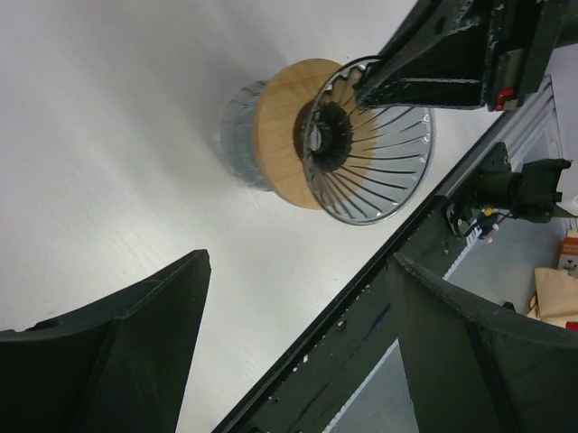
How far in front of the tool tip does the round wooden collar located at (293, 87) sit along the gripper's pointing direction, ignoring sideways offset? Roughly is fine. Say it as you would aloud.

six inches

